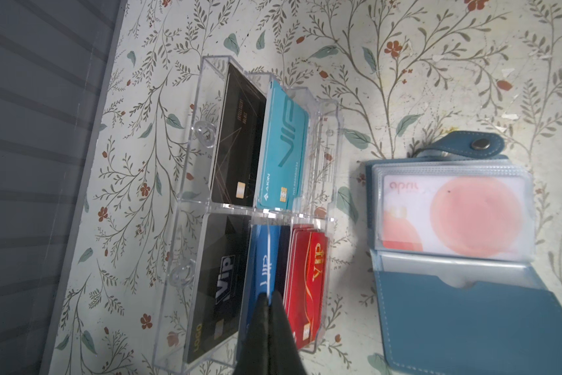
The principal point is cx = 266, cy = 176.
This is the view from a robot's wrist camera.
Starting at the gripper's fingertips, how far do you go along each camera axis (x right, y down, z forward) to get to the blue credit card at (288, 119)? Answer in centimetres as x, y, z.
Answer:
(1.8, -9.7, 8.7)
